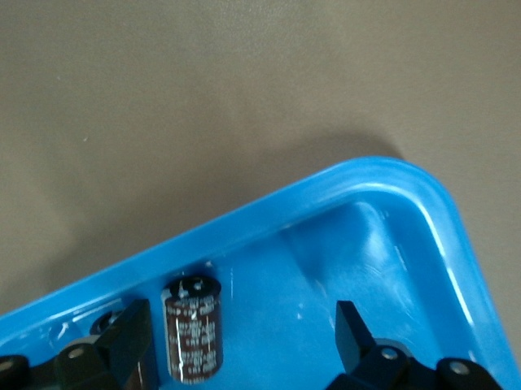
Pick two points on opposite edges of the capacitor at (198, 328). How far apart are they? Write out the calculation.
Real size ~ 2.7 cm
Endpoints: (165, 330), (220, 328)
Apparent size = sqrt((220 - 165)**2 + (330 - 328)**2) = 55 px
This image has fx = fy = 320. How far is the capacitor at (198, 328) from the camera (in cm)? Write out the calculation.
Distance from the camera = focal length * real size / apparent size = 320 * 2.7 / 55 = 15.7 cm
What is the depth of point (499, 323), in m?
0.13
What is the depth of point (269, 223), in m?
0.13
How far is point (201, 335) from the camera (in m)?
0.15
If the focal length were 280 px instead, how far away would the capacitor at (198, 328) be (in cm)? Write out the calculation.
Distance from the camera = focal length * real size / apparent size = 280 * 2.7 / 55 = 13.7 cm
